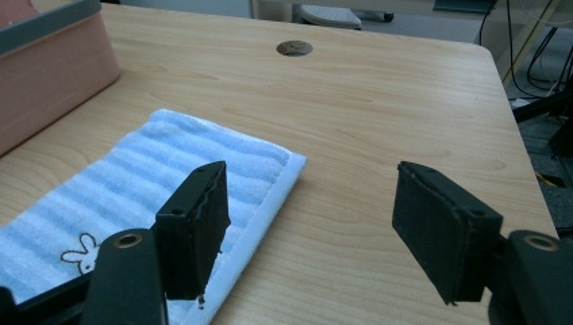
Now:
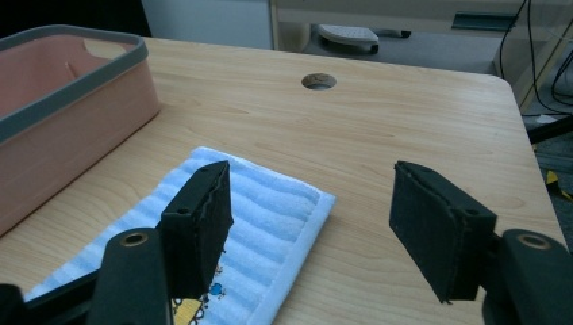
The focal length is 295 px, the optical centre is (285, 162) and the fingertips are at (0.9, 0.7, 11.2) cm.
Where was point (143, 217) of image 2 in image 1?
[90, 182]
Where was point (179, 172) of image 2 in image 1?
[135, 136]
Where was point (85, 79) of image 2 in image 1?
[20, 27]
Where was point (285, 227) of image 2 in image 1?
[250, 190]
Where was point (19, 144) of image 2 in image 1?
out of view
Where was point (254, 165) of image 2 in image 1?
[219, 127]
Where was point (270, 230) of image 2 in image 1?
[234, 194]
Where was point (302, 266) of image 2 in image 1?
[267, 230]
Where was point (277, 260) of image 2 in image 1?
[239, 225]
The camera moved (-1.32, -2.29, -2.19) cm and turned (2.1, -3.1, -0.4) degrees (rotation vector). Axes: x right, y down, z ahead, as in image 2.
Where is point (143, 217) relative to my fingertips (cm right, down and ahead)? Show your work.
Same point in image 1: (90, 182)
Lens distortion: small
Without the rotation = (90, 182) rotated by (-2.1, 3.1, 0.4) degrees = (111, 191)
Parallax in x = 111 - 143 = -32 px
Pixels from centre = 111 - 285 = -174 px
Depth = (focal length * move right - pixels from centre * move ahead) / parallax = (295 * (-1.32) - (-174) * (-2.19)) / (-32) = (-389.4 - 381.06) / (-32) = -770.46 / (-32) = 24.1 cm
Right of the camera = (x - centre x) * depth / focal length = (143 - 285) * 24.1 / 295 = -11.6 cm
Down from the camera = (y - centre y) * depth / focal length = (217 - 162) * 24.1 / 295 = 4.5 cm
Offset = (right, down, depth) - fingertips = (-11.6, 4.5, 24.1) - (0.9, 0.7, 11.2) = (-12.5, 3.8, 12.9) cm
Would the fingertips close on that exact spot? no
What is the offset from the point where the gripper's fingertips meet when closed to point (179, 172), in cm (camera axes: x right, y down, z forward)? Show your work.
Same point in image 1: (135, 136)
Lens distortion: small
Without the rotation = (135, 136) rotated by (-2.1, 3.1, 0.4) degrees = (155, 146)
Parallax in y = 146 - 172 = -26 px
Pixels from centre = 146 - 162 = -16 px
Depth = (focal length * move down - pixels from centre * move ahead) / parallax = (295 * (-2.29) - (-16) * (-2.19)) / (-26) = (-675.55 - 35.04) / (-26) = -710.59 / (-26) = 27.3 cm
Right of the camera = (x - centre x) * depth / focal length = (179 - 285) * 27.3 / 295 = -9.8 cm
Down from the camera = (y - centre y) * depth / focal length = (172 - 162) * 27.3 / 295 = 0.9 cm
Offset = (right, down, depth) - fingertips = (-9.8, 0.9, 27.3) - (0.9, 0.7, 11.2) = (-10.7, 0.2, 16.1) cm
Would the fingertips close on that exact spot? no
